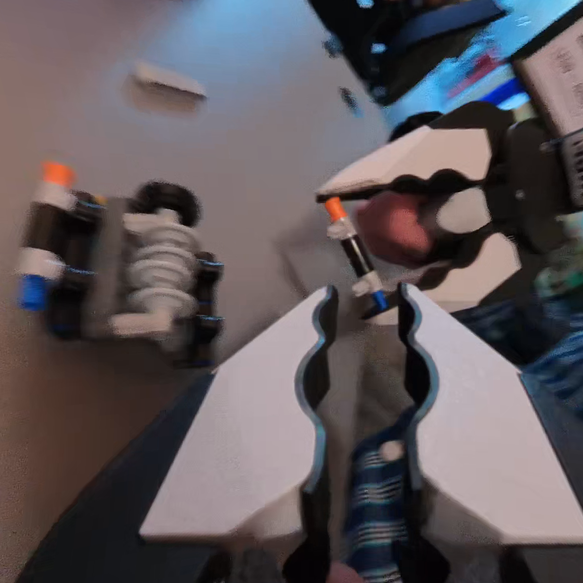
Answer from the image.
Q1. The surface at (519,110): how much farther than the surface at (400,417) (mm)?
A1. The surface at (519,110) is 1360 millimeters farther back.

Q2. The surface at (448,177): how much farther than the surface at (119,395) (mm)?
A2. The surface at (448,177) is 50 millimeters farther back.

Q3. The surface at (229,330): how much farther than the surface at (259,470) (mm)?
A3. The surface at (229,330) is 121 millimeters farther back.

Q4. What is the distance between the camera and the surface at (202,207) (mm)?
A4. Looks like 217 millimeters.

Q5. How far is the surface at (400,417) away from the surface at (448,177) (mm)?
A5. Straight line: 133 millimeters.

